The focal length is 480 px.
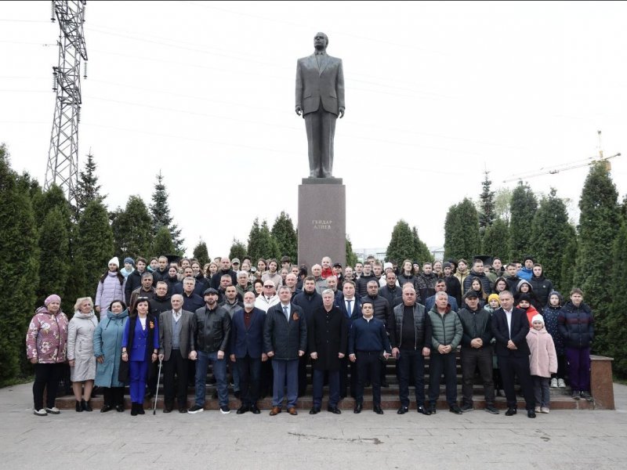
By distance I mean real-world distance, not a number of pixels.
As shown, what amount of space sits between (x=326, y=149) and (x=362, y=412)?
6026 millimetres

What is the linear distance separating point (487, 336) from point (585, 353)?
1.77 m

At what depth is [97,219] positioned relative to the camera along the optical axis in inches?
554

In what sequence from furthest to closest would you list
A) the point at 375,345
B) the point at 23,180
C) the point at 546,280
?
1. the point at 23,180
2. the point at 546,280
3. the point at 375,345

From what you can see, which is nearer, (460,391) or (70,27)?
(460,391)

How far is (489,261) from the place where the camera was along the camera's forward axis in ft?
37.8

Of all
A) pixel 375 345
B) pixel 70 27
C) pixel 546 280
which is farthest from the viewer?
pixel 70 27

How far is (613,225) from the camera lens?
1151 cm

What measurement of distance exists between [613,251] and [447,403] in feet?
21.4

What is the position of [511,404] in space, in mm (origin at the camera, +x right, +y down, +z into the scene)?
(2814, 2413, 6777)

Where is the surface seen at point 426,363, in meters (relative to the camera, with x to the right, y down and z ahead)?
(1.96, 2.21, 8.23)

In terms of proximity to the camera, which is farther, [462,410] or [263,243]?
[263,243]

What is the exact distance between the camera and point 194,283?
25.6 feet

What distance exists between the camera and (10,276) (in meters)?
9.58

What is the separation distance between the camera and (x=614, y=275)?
10.7m

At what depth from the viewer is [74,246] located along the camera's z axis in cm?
1339

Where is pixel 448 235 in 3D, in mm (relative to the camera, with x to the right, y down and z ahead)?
(7070, 20, 24922)

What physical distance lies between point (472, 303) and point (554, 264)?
38.9 feet

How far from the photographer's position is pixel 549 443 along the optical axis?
5.37 metres

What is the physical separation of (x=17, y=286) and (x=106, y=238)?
457cm

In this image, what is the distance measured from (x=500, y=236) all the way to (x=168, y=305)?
58.6 ft

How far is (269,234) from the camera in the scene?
80.3 feet

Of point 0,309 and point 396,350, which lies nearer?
point 396,350
